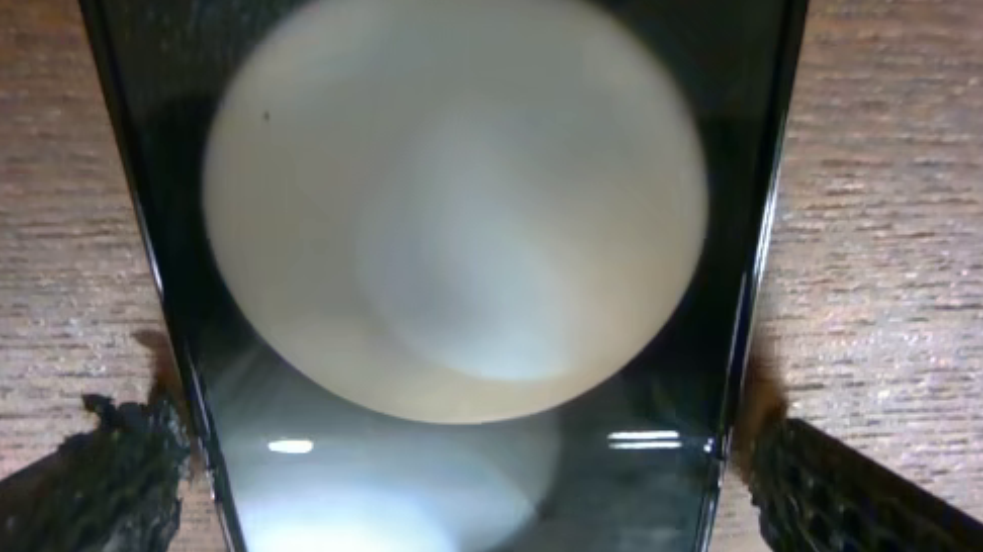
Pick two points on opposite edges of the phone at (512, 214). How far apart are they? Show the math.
Physical size: about 7.9 cm
Edges: (138, 214), (771, 214)
Size in the image = 771 - 138 = 633 px
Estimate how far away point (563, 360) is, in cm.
8.6
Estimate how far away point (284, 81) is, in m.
0.072
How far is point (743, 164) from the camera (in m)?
0.079
